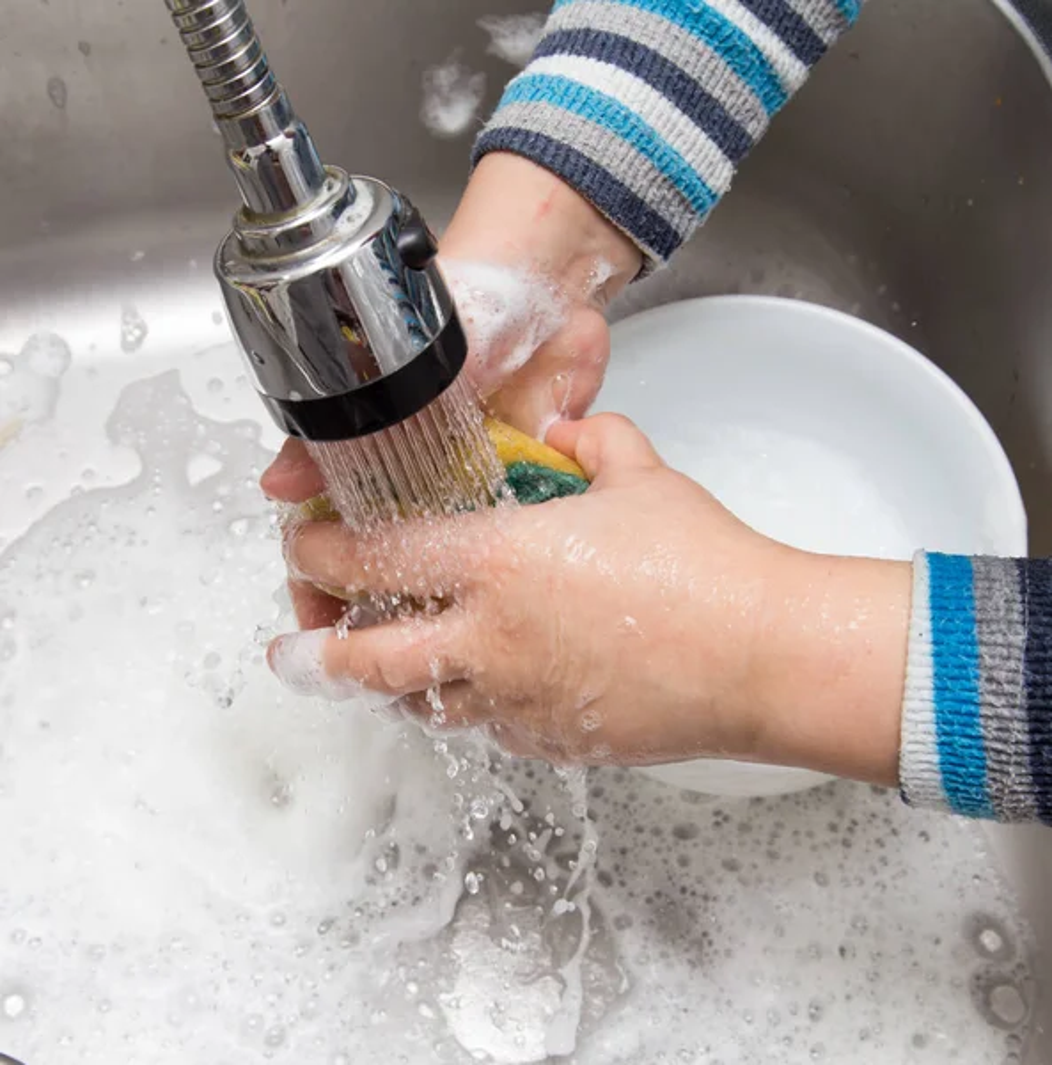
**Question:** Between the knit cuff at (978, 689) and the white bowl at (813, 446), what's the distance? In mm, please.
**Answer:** 196 millimetres

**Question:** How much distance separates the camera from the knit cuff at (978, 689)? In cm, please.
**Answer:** 33.3 centimetres

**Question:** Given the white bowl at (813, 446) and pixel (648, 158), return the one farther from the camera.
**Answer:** The white bowl at (813, 446)

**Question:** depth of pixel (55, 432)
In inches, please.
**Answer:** 23.4 inches

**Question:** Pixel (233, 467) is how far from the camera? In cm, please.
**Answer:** 58.1 centimetres

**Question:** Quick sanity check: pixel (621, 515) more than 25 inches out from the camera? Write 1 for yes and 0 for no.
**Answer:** 0

